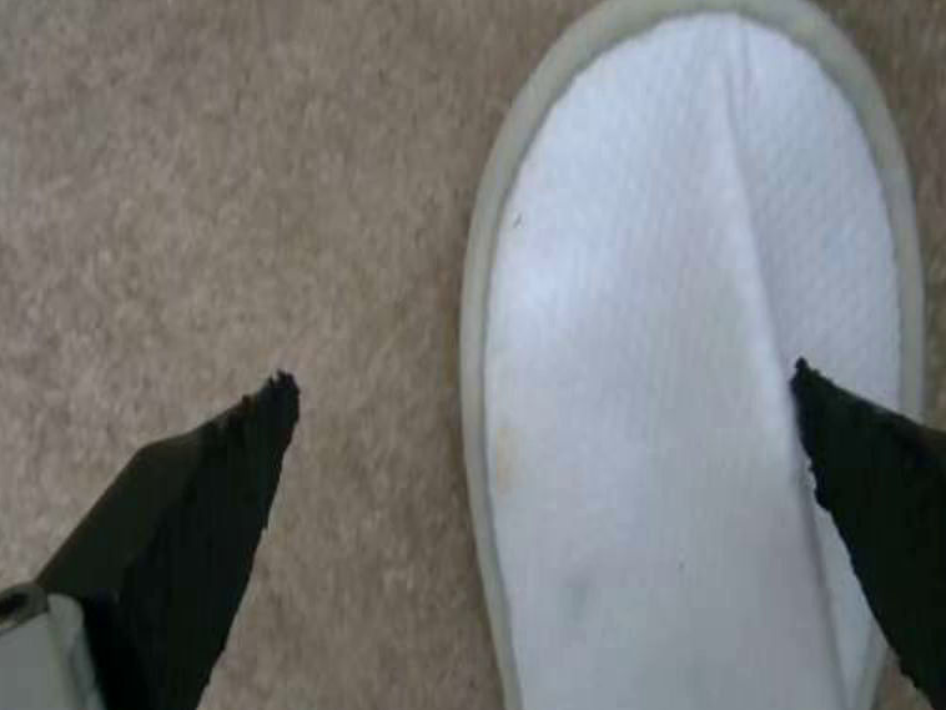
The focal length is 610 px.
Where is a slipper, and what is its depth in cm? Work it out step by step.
Pixel: (698, 387)
Opposite edges: (459, 381), (924, 381)
Apparent size = 924 - 459 = 465 px
Physical size: about 11.3 cm
Distance = focal length * physical size / apparent size = 610 * 11.3 / 465 = 14.8 cm
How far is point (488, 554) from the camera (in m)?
0.165
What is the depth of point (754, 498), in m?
0.137
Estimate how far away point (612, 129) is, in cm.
13.1
